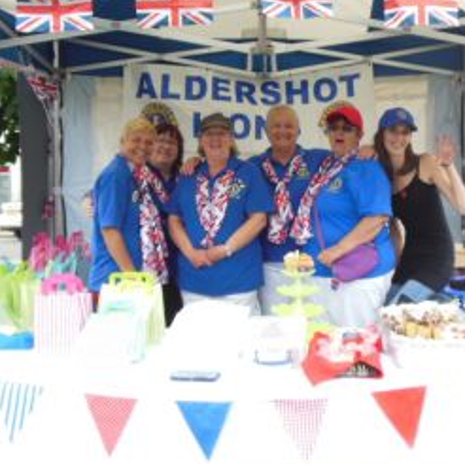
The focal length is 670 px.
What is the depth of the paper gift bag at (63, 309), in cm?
225.0
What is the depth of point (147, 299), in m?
2.258
